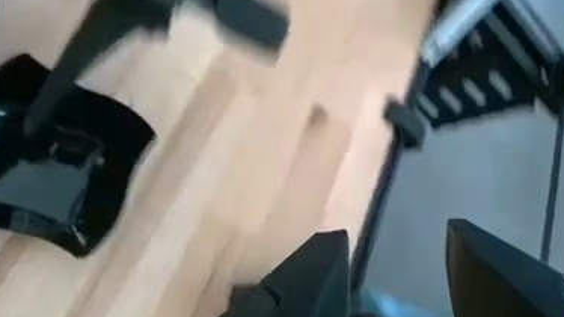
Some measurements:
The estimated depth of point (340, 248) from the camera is 3.5 inches.
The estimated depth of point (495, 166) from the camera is 79.5 inches.
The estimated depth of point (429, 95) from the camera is 29.2 inches.
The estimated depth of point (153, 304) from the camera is 12.7 inches.
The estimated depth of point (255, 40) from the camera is 8.1 inches.
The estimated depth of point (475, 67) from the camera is 26.0 inches.
